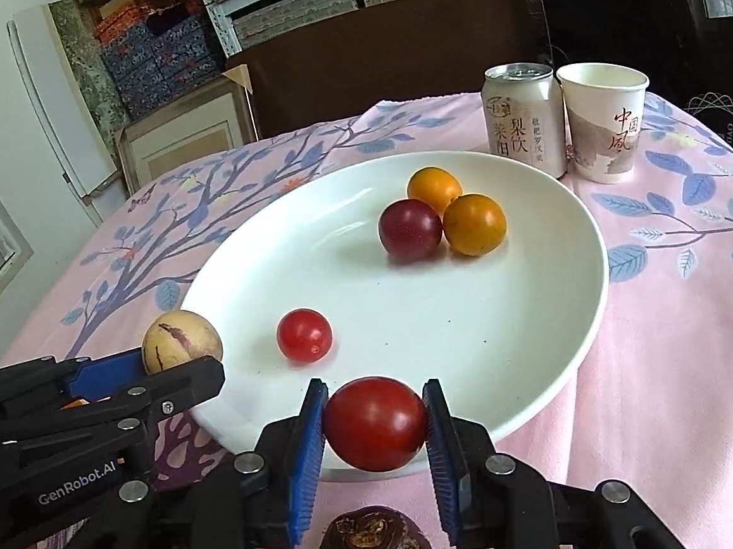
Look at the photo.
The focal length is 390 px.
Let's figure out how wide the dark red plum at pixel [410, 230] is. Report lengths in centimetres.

About 3.8 centimetres

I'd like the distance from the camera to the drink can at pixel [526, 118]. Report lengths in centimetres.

About 24.3 centimetres

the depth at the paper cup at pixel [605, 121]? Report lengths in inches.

About 8.6 inches

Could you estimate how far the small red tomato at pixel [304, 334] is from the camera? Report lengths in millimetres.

About 195 millimetres

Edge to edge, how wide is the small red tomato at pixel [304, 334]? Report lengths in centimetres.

About 2.9 centimetres

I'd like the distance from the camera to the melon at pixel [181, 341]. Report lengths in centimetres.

About 15.1 centimetres

